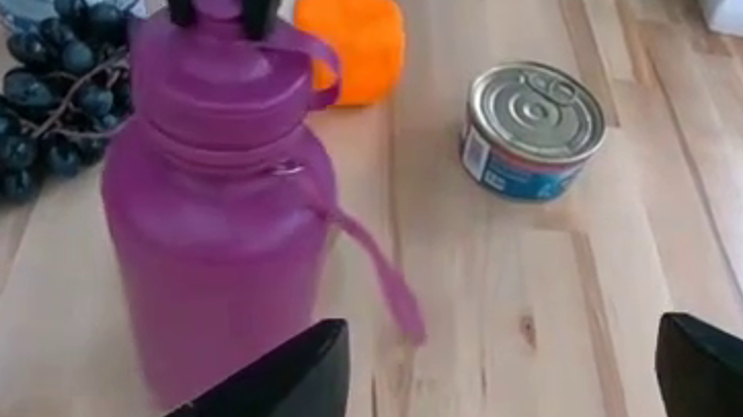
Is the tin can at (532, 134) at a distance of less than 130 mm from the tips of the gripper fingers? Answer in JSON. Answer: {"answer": false}
